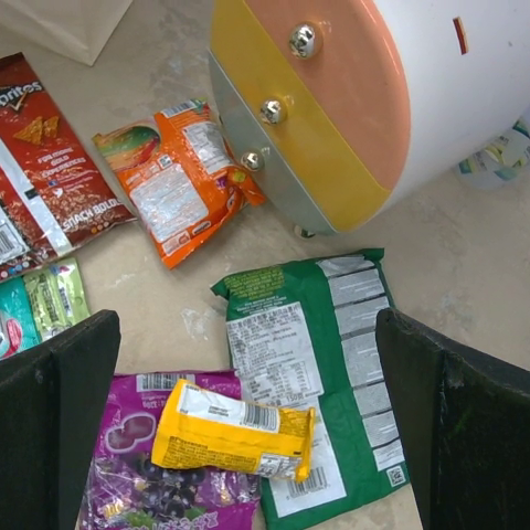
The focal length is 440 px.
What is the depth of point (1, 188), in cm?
40.4
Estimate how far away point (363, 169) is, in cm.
31.1
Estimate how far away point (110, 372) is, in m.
0.140
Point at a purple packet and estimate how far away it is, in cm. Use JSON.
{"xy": [166, 497], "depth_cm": 32.3}
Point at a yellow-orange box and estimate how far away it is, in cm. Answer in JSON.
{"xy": [232, 435], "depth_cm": 33.2}
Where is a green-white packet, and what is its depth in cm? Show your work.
Location: (319, 364)
Endpoints: (295, 260), (347, 509)
Apparent size = sqrt((347 - 295)**2 + (509 - 260)**2) = 254 px
Real size ~ 23.3 cm
Depth = focal length * real size / apparent size = 440 * 23.3 / 254 = 40.4 cm
